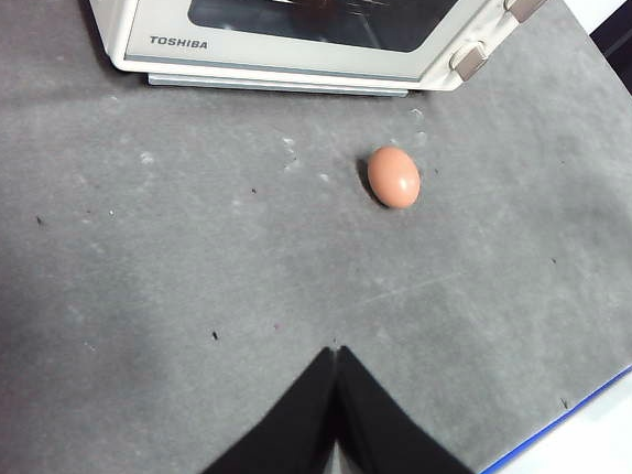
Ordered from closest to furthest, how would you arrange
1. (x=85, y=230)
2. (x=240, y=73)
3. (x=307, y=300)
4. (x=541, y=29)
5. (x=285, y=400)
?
(x=285, y=400) < (x=85, y=230) < (x=307, y=300) < (x=240, y=73) < (x=541, y=29)

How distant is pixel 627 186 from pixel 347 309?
563mm

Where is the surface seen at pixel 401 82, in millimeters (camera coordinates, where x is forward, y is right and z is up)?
(505, 86, 157)

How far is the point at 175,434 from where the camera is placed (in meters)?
0.28

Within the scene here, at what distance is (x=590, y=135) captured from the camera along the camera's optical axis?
0.74 metres

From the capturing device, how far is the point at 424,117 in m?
0.56

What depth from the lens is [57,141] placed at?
33.7cm

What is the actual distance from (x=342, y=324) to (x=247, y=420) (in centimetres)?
10.1

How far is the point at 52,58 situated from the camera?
36.6 centimetres

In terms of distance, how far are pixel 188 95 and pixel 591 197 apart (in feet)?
1.74

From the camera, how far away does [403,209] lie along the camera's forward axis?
0.47 metres

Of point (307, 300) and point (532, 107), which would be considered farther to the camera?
point (532, 107)

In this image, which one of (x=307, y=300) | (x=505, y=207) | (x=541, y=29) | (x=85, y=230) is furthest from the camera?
(x=541, y=29)

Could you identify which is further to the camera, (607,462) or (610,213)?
(610,213)

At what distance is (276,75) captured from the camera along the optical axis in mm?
420

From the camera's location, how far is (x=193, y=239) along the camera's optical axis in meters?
0.35

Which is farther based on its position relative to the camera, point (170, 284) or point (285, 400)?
point (170, 284)

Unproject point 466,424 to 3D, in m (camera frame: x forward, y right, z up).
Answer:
(0.380, 0.115, -0.144)

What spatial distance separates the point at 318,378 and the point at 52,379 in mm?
223

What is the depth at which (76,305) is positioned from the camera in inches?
11.53

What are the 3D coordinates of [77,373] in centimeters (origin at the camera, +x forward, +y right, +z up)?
(27.7, -12.9, -7.4)

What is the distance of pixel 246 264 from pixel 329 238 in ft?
0.26

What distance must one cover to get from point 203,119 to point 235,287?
145 millimetres
